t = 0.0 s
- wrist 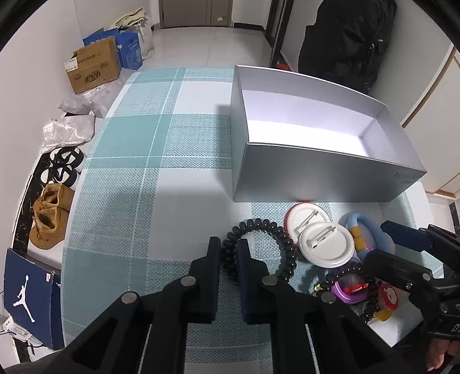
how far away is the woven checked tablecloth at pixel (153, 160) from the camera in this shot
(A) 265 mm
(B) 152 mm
B
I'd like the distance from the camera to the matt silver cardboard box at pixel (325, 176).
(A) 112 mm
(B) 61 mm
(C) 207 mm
A
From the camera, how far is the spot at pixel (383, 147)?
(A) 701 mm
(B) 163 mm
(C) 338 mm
B
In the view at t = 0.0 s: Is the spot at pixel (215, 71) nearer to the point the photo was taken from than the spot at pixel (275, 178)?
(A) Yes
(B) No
B
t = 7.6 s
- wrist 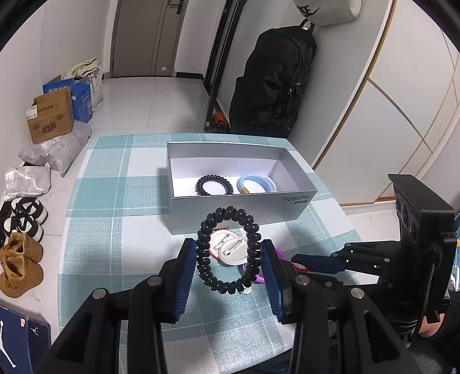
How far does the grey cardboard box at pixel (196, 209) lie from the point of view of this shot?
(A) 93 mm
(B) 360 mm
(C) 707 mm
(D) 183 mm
D
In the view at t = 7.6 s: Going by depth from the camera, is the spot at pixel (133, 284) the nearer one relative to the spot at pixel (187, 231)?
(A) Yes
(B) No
A
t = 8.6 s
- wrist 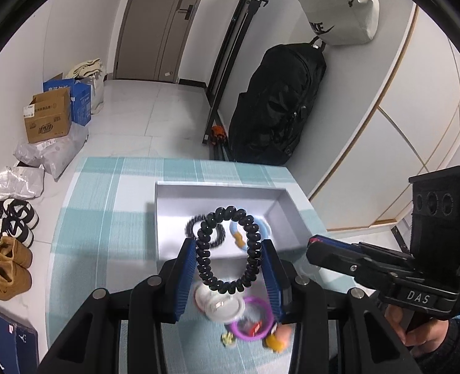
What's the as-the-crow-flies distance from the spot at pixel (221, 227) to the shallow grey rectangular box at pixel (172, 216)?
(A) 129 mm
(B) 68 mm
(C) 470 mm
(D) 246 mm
B
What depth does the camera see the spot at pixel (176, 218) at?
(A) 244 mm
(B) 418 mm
A
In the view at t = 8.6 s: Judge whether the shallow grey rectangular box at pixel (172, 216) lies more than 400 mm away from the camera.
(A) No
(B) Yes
A
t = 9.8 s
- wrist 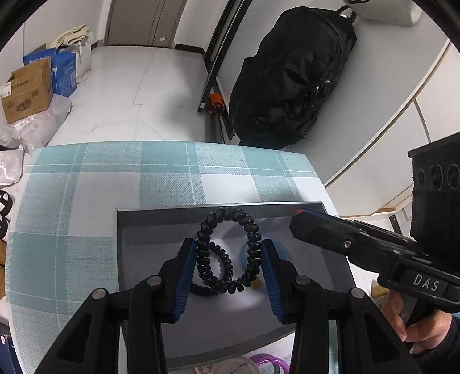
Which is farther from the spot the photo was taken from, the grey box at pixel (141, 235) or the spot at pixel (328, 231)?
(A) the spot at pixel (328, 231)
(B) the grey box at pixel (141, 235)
B
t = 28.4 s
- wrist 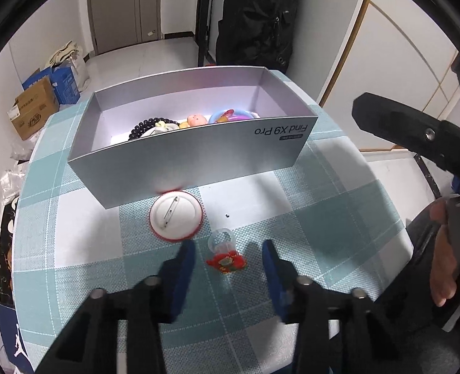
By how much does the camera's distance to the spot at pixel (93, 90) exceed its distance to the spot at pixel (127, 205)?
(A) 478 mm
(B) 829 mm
B
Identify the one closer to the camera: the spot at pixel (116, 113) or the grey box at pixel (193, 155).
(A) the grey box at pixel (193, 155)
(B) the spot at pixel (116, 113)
A
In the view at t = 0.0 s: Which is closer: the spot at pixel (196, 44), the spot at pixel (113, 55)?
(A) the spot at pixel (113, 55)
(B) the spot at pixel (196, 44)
A
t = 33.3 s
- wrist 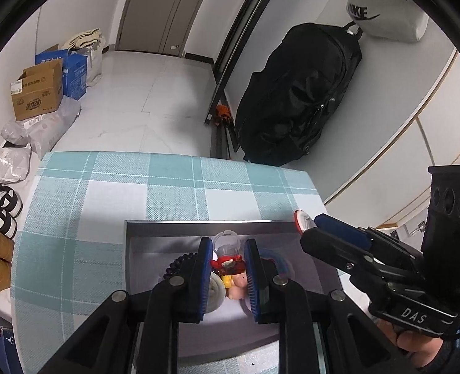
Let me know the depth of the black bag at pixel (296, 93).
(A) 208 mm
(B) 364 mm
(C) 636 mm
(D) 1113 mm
B
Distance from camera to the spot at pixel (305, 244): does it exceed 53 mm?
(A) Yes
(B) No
A
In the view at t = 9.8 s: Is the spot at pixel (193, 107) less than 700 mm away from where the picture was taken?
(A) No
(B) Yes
A
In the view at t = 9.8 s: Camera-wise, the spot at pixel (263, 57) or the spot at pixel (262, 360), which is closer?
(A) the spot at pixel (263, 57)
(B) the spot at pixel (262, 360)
B
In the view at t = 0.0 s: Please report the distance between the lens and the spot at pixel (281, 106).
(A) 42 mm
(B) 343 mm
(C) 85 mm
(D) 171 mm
D
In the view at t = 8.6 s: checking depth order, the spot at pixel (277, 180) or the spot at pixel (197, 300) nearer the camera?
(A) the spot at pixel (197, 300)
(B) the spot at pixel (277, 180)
A
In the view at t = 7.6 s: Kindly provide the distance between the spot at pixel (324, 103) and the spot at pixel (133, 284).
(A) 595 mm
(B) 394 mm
A
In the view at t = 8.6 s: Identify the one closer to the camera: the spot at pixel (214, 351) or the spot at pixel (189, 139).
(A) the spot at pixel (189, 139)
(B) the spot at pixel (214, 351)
B
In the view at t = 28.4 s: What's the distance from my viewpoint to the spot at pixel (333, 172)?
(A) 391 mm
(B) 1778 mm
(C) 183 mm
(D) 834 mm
C
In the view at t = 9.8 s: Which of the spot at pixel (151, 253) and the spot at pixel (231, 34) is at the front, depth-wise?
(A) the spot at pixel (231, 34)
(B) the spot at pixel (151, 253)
B
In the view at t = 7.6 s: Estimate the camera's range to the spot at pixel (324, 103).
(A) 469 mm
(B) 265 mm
A
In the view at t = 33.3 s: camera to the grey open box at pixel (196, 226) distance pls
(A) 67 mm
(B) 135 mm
B
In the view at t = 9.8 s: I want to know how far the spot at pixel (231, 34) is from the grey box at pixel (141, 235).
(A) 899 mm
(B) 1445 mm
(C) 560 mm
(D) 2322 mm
A
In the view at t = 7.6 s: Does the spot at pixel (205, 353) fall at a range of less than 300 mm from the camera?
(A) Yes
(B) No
A
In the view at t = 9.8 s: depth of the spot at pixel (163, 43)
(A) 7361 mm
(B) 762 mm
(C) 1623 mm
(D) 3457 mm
C
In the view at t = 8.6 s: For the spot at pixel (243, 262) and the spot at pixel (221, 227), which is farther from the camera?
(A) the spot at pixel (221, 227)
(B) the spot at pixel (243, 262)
A
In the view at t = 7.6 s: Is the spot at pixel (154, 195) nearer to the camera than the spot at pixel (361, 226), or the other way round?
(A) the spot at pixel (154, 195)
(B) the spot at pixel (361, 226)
A
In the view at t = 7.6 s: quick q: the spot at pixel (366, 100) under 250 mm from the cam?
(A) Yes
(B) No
B
